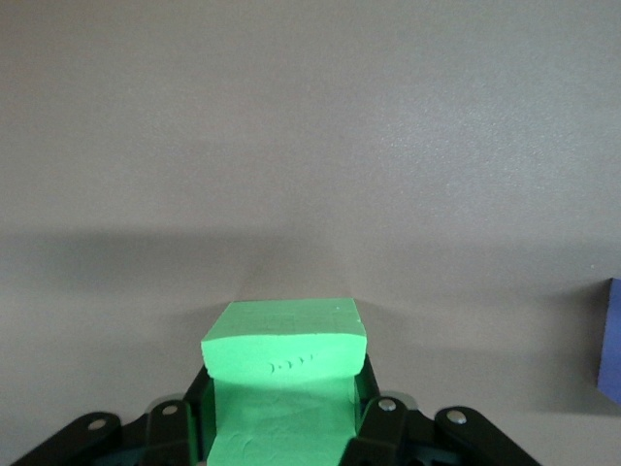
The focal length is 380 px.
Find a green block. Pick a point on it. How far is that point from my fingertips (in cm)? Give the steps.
Where the fingertips would meet: at (287, 371), depth ≈ 16.4 cm
Green block: at (283, 359), depth ≈ 13.2 cm
Ahead = object depth - fingertip depth = 13.2 - 16.4 = -3.2 cm
Right of the fingertips ≈ 0.1 cm
Down from the fingertips ≈ -1.6 cm
Straight-line distance = √(ahead² + right² + down²) = √((-3.2)² + 0.1² + (-1.6)²) = 3.6 cm
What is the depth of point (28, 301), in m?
0.194
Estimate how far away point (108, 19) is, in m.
0.181
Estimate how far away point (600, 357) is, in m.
0.193
